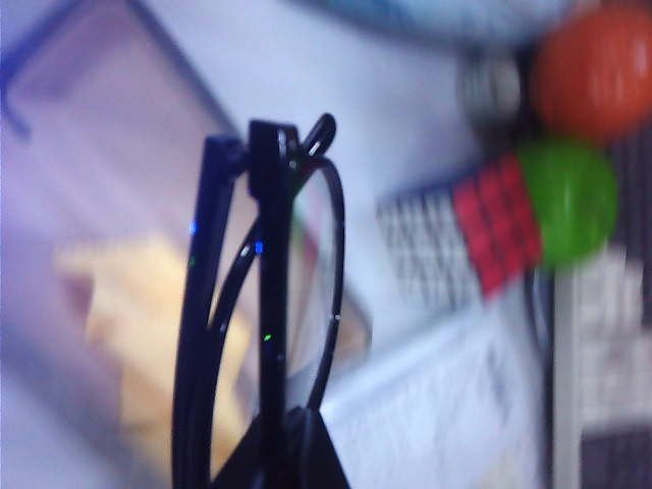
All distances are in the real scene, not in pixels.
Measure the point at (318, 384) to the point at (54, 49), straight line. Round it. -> Best guess: 19 centimeters.
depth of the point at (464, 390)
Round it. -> That's 29 centimeters.
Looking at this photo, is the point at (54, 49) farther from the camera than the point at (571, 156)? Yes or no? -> no
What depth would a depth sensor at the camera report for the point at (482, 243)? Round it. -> It's 23 centimeters away.
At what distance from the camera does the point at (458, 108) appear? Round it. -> I'd say 31 centimeters.
